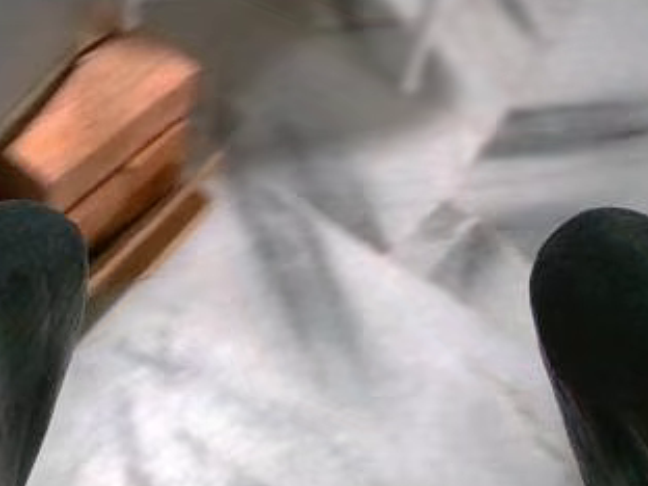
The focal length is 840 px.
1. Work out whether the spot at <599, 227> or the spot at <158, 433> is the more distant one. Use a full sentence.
In terms of distance to the camera, between the spot at <599, 227> and the spot at <158, 433> the larger belongs to the spot at <158, 433>.
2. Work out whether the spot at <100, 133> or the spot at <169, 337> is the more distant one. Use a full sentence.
In terms of distance to the camera, between the spot at <100, 133> and the spot at <169, 337> the larger belongs to the spot at <169, 337>.
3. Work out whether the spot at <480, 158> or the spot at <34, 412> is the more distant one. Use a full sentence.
In terms of distance to the camera, between the spot at <480, 158> and the spot at <34, 412> the larger belongs to the spot at <480, 158>.
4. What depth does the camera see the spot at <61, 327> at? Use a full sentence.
The camera sees the spot at <61, 327> at a depth of 9.6 cm.
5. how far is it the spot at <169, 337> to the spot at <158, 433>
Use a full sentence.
The direct distance between the spot at <169, 337> and the spot at <158, 433> works out to 10.2 cm.
